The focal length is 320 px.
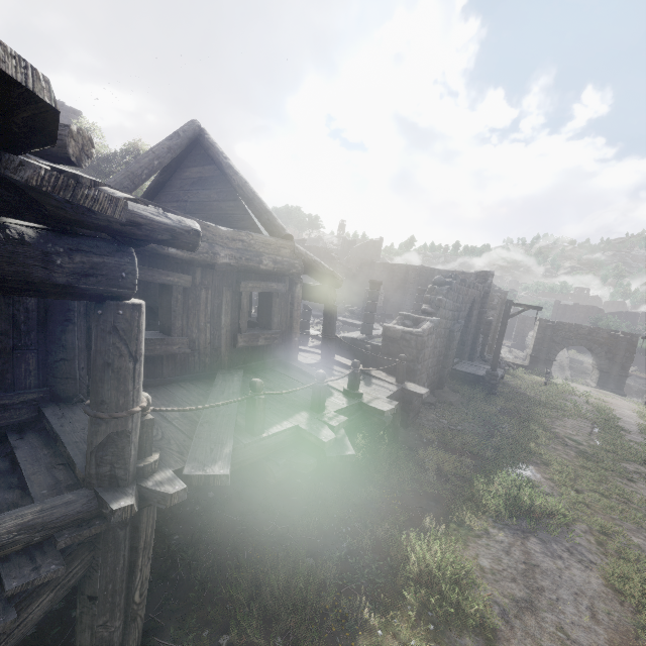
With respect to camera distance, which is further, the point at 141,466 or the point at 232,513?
the point at 232,513

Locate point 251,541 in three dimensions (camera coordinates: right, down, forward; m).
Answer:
(-1.16, 3.56, 5.26)

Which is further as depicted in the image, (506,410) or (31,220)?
(506,410)

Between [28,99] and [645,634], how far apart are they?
8.67 m

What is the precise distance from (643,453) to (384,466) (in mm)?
10453

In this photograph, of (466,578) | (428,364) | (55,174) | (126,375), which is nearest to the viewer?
(55,174)

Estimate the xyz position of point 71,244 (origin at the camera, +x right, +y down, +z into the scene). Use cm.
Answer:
(-203, -63, 260)

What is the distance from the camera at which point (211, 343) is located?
21.0 feet

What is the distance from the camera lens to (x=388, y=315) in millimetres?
38000

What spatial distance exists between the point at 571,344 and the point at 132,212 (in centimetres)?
3806

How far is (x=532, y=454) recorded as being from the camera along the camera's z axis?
31.9 feet

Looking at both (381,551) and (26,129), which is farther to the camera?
(381,551)

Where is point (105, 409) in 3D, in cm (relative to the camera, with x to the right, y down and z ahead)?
(-199, 79, 296)

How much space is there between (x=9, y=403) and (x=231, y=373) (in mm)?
3207

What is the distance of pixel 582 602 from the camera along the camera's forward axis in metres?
4.94

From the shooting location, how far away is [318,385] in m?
5.77

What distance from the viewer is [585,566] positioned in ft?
18.5

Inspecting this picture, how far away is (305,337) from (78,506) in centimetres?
1372

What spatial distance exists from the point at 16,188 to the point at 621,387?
4063 cm

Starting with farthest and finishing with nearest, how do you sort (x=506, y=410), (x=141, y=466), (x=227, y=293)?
(x=506, y=410), (x=227, y=293), (x=141, y=466)

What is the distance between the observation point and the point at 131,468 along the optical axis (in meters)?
3.15

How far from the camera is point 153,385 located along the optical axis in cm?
557

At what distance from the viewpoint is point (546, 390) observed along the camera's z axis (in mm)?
18875
